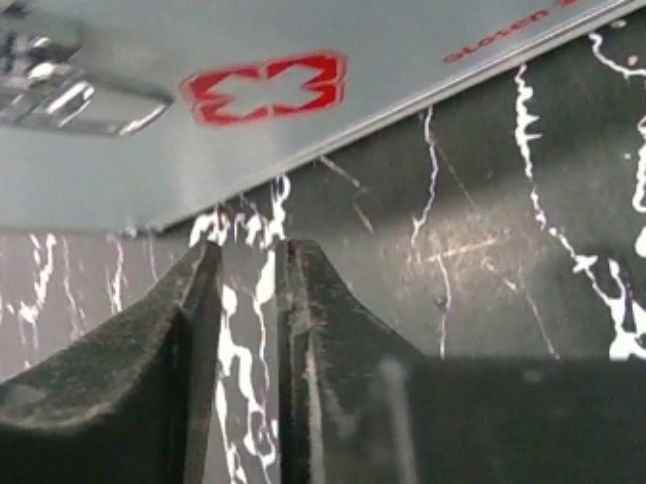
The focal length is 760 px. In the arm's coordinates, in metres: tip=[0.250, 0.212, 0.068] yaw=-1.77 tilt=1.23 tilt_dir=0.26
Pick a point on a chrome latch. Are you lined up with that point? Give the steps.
Chrome latch: at (6, 66)
Spot straight below the gripper: (428, 256)
Error right in the image ≈ 0.004 m
Error up in the image ≈ 0.028 m
Image right, in the arm's axes = (cos(yaw), sin(yaw)) = (cos(-1.77), sin(-1.77)) = (-0.198, -0.980)
Image up, in the arm's axes = (-sin(yaw), cos(yaw)) = (0.980, -0.198)
Move = error right · image right + error up · image up = 0.004 · (-0.198, -0.980) + 0.028 · (0.980, -0.198) = (0.027, -0.009) m
Target = tip + move = (0.250, 0.212) + (0.027, -0.009) = (0.277, 0.203) m
Length of the move = √(0.027² + (-0.009)²) = 0.028 m
Lined up (within 0.02 m)? 0.028 ≥ 0.02, so no
